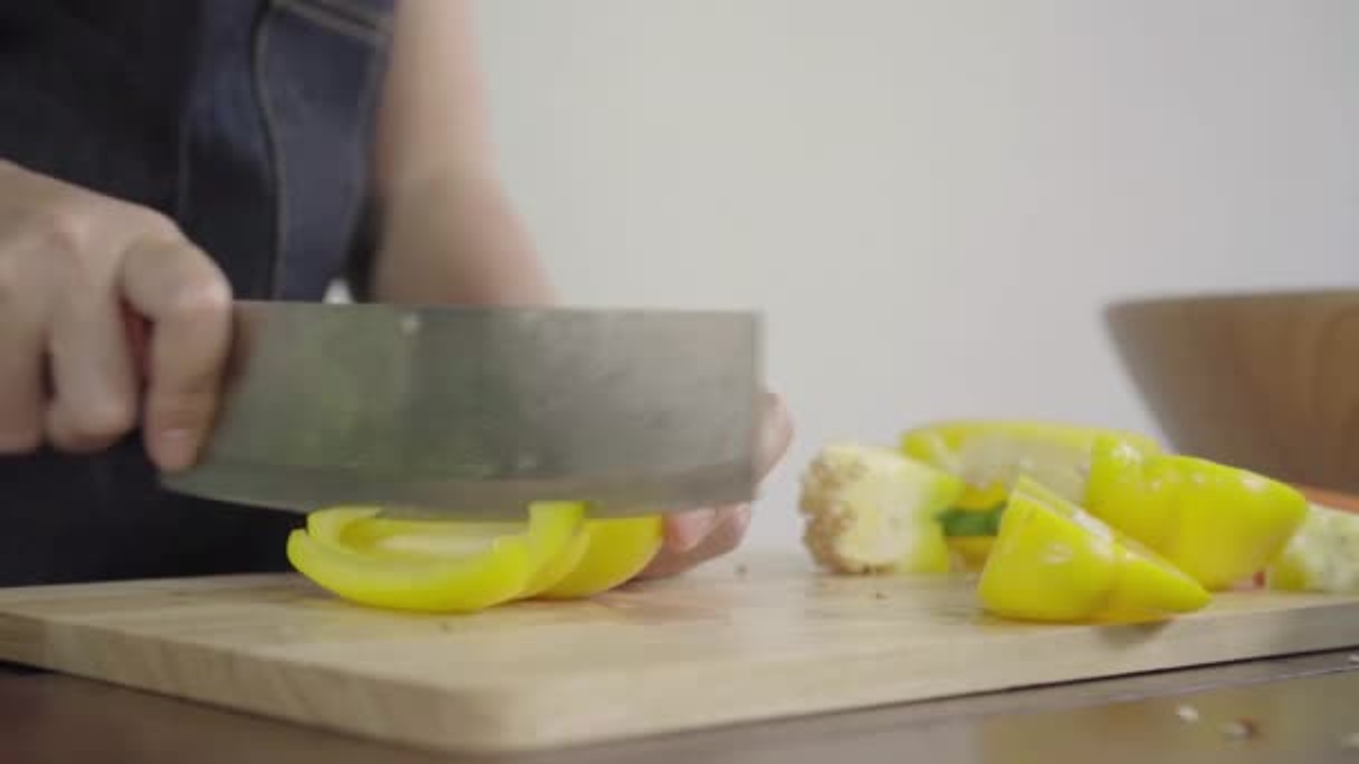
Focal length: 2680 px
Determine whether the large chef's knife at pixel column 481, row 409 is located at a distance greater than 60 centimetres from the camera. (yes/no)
yes
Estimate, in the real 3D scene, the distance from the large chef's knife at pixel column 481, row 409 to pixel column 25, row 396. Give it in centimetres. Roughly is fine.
16 centimetres
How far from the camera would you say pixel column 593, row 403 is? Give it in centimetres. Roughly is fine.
86 centimetres
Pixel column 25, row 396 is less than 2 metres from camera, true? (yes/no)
yes
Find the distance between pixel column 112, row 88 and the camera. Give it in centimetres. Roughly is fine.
111 centimetres
